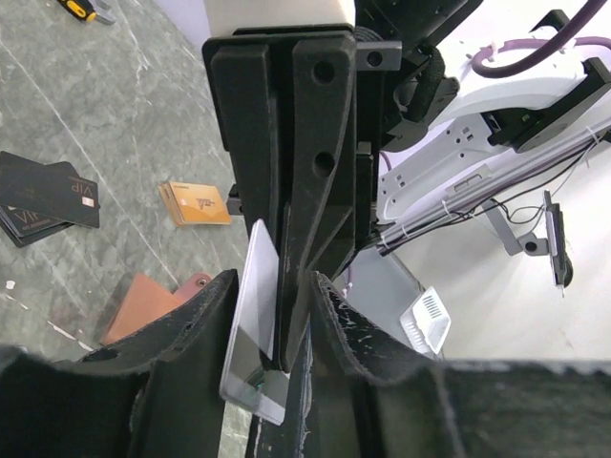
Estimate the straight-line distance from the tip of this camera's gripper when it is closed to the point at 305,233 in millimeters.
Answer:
22

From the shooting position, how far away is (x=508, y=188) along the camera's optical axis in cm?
92.2

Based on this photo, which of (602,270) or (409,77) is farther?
(602,270)

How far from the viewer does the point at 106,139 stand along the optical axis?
44.6 centimetres

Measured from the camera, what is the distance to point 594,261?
4.326 feet

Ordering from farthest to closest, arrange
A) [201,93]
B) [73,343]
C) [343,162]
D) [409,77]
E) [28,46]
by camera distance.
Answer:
[201,93] > [28,46] > [73,343] > [409,77] > [343,162]

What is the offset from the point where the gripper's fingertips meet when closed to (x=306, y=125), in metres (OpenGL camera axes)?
(0.012, 0.056, -0.003)

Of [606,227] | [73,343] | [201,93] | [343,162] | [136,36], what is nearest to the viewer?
[343,162]

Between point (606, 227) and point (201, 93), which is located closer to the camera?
point (201, 93)

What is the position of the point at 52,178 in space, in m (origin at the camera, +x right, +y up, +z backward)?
(-0.227, 0.045, -0.359)

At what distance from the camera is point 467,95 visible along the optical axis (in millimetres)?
325

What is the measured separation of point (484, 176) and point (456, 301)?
634 millimetres

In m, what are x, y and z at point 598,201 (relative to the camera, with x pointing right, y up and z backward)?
(0.821, 0.076, -1.179)

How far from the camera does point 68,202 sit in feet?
1.180

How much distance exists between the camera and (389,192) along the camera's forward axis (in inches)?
22.91

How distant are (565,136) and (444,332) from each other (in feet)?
1.609

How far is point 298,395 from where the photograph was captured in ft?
1.616

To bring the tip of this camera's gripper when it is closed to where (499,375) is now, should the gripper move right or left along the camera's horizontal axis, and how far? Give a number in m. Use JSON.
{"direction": "right", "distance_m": 0.027}

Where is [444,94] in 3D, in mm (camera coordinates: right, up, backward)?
(97, 94, -292)

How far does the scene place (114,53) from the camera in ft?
1.754

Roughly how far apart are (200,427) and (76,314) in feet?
0.970

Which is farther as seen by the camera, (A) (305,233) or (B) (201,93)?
(B) (201,93)

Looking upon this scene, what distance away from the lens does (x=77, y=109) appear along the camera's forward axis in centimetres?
43.2

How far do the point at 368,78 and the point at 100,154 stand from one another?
354 millimetres

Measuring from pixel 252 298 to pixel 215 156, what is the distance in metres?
0.509

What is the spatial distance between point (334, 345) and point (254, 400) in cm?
6.2

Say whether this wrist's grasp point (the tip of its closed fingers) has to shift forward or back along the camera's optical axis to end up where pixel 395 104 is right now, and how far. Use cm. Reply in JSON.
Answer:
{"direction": "forward", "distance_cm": 12.3}
